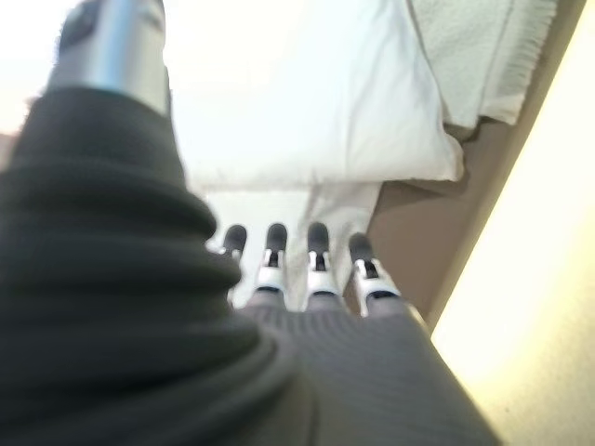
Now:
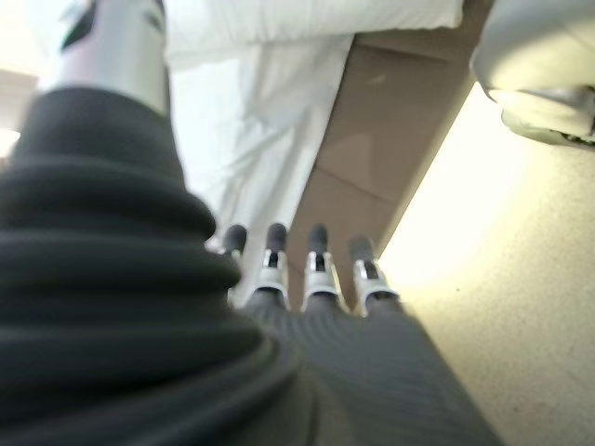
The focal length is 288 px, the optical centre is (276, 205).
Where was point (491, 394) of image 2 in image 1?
out of view
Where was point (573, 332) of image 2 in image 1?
out of view
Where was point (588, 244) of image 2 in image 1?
out of view
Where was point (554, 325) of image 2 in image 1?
out of view
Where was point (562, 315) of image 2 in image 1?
out of view
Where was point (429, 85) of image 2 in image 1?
[453, 214]
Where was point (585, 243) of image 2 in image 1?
out of view
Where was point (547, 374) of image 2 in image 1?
out of view
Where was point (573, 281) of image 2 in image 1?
out of view
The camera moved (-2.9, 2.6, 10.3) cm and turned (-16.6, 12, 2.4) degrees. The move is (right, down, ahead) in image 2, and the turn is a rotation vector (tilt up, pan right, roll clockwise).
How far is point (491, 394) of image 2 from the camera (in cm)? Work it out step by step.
Match in image 1: out of view, so can't triangulate
Depth ≈ 46.9 cm
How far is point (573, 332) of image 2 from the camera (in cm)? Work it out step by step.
Match in image 1: out of view, so can't triangulate
Depth ≈ 41.5 cm
